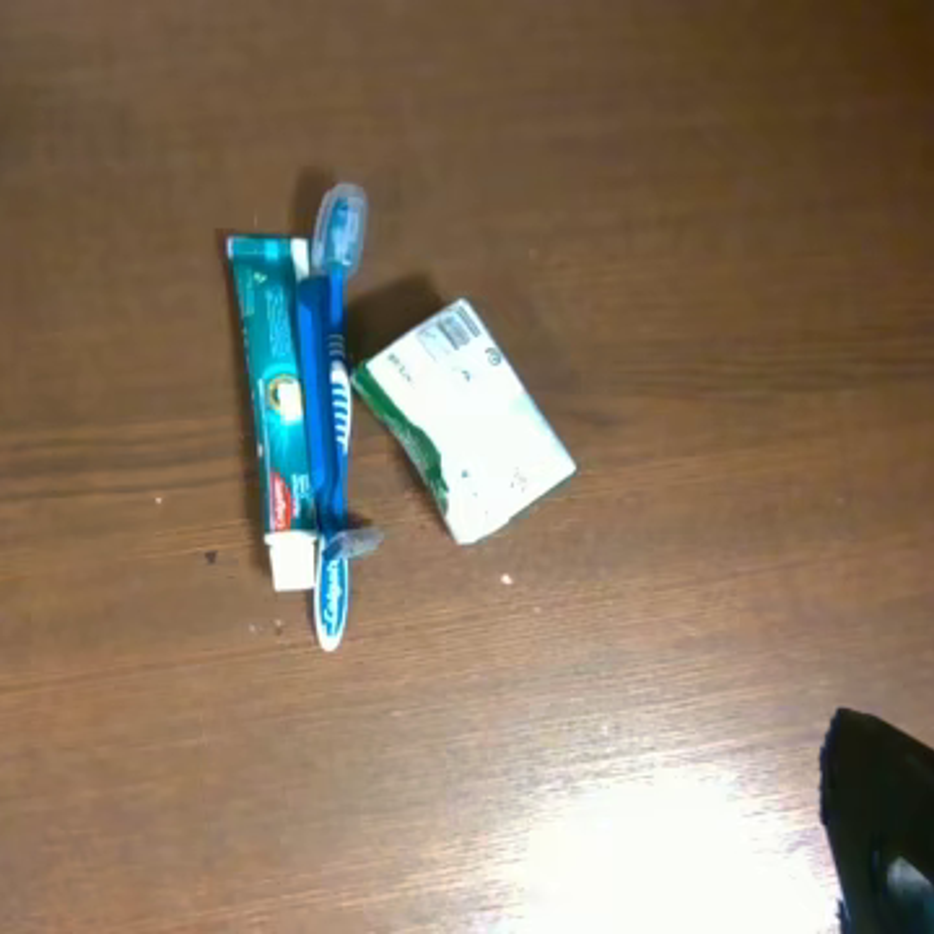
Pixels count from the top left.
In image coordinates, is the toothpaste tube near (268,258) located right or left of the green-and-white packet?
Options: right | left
left
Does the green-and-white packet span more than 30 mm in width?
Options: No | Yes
Yes
